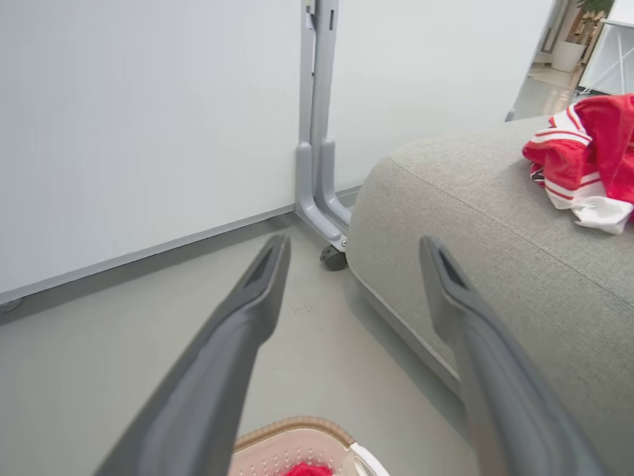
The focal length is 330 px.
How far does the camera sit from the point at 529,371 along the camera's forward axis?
0.061 meters

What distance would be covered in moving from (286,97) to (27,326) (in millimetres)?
625

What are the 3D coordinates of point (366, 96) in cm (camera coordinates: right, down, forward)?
(12.0, -34.0, 75.9)

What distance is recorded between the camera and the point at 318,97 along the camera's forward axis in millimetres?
691

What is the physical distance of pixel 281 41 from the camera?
1.914ft

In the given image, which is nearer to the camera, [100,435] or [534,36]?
[100,435]

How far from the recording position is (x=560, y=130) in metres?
0.322

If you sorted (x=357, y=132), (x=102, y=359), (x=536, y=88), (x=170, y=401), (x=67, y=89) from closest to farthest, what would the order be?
(x=170, y=401), (x=67, y=89), (x=102, y=359), (x=357, y=132), (x=536, y=88)

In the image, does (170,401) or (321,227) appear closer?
(170,401)

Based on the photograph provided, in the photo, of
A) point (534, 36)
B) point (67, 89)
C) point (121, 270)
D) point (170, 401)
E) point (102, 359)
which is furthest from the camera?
point (534, 36)

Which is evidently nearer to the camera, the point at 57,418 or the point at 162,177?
the point at 57,418

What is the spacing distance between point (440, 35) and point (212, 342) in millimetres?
959

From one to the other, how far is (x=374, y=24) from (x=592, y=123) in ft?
1.696

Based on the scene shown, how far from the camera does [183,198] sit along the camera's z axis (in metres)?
0.640

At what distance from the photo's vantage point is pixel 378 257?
1.638 feet

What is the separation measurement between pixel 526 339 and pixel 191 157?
0.587 metres

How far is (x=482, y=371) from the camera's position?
0.065 m

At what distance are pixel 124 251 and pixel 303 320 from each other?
358mm

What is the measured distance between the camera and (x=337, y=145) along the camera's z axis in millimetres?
794

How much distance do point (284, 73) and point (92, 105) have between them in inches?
12.75

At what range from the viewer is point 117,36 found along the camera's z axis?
453 millimetres

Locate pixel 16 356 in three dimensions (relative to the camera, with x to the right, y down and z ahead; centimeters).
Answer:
(-48.4, 19.2, 54.4)

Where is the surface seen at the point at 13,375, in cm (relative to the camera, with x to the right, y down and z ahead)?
(-46.7, 21.3, 51.8)
